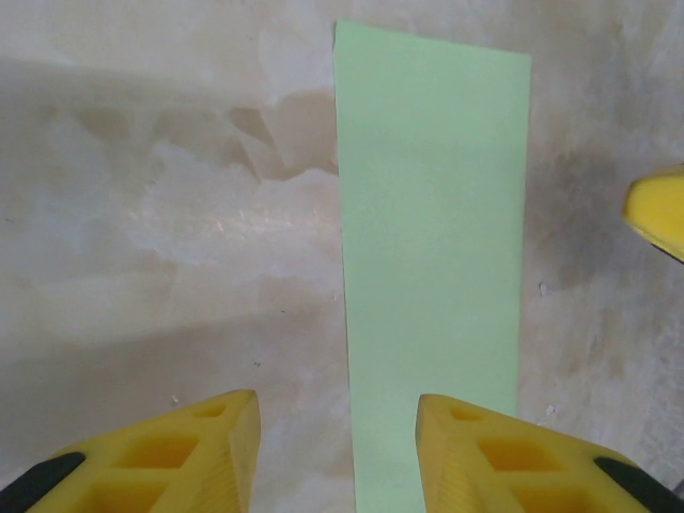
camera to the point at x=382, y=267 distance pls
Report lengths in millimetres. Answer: 153
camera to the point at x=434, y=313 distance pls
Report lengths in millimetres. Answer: 172
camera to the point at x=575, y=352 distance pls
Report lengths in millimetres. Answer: 247
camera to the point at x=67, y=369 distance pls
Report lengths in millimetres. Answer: 100
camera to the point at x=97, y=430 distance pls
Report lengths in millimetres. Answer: 105
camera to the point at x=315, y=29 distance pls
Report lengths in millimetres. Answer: 127
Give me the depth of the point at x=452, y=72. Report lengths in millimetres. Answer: 162
